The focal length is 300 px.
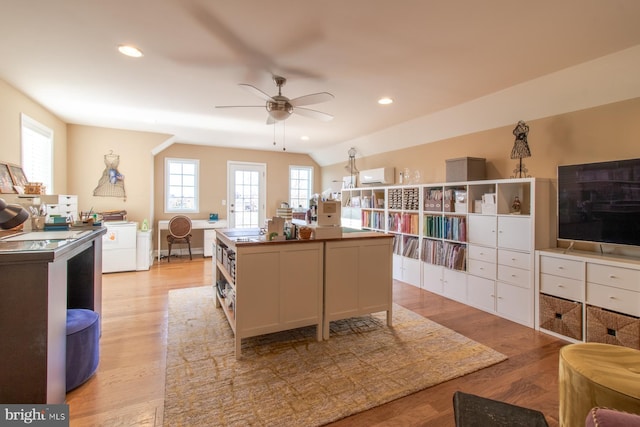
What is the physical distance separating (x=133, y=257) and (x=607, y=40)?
21.8ft

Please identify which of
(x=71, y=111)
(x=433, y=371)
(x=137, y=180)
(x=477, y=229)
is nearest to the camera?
(x=433, y=371)

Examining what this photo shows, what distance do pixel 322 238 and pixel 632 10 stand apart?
8.95 ft

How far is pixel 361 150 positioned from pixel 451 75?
327 centimetres

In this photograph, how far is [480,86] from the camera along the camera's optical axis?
330 cm

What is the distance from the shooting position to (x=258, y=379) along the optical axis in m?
2.16

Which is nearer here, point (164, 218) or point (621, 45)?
point (621, 45)

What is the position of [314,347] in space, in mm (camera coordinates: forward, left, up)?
(2641, 49, -1182)

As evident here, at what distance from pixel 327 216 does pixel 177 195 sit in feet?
16.8

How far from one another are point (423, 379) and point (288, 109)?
2.64 m

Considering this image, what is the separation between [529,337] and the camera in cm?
288

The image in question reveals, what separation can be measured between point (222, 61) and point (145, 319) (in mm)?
2788

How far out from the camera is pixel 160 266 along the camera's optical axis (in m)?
5.76

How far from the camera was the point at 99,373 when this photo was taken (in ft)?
7.35

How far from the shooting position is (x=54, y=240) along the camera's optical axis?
2.02 meters

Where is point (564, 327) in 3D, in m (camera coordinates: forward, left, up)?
(2.81, -2.30, -1.07)

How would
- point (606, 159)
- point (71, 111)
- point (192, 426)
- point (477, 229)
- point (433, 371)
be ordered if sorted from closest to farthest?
point (192, 426) → point (433, 371) → point (606, 159) → point (477, 229) → point (71, 111)

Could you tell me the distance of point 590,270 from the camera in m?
2.64

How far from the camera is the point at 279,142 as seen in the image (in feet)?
21.9

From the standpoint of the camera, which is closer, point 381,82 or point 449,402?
point 449,402

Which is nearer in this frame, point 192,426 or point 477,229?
point 192,426

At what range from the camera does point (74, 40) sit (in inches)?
96.9

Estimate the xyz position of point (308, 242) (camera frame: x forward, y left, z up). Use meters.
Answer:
(2.71, 0.10, -0.26)
